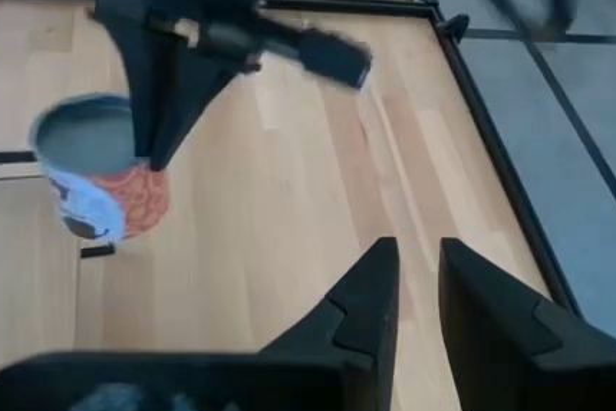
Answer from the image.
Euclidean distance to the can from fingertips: 190 mm.
